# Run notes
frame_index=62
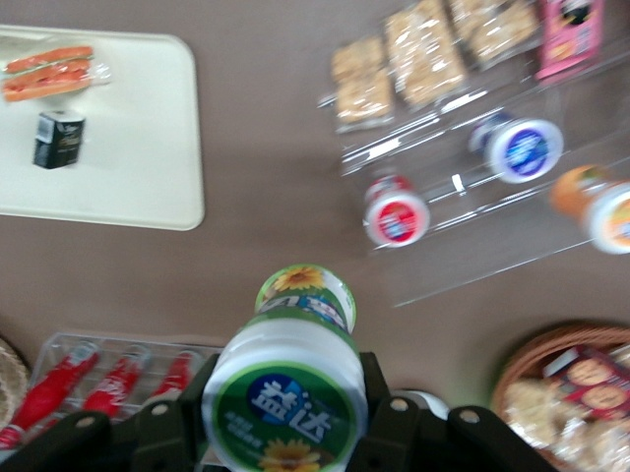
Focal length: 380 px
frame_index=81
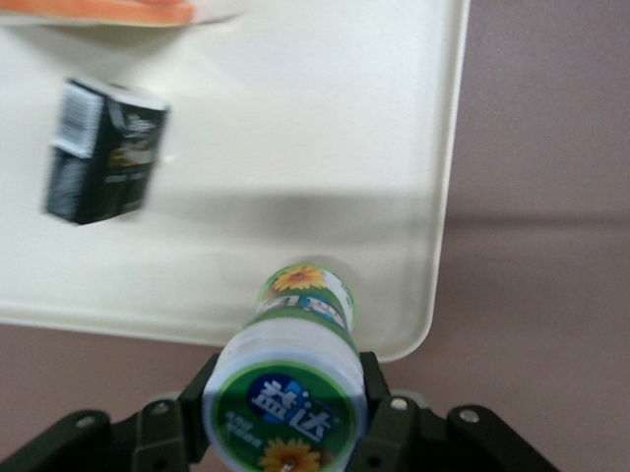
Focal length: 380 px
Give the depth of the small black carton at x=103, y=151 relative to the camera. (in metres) 0.19 metres
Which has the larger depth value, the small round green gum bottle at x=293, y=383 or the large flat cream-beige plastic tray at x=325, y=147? The large flat cream-beige plastic tray
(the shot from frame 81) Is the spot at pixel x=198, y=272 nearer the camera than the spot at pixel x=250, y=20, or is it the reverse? The spot at pixel x=250, y=20
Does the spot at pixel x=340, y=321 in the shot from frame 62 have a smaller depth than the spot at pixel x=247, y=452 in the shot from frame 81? Nope
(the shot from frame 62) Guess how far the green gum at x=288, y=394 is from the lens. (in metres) 0.12 metres
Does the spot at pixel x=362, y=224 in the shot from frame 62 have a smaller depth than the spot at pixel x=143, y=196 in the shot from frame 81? Nope
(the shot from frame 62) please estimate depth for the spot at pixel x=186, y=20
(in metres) 0.47 metres
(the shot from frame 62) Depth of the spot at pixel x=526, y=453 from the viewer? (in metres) 0.08 metres
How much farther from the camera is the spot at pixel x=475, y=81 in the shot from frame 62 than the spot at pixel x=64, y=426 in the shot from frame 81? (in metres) 0.37 metres
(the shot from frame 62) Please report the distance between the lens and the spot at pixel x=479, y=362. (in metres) 0.64 metres
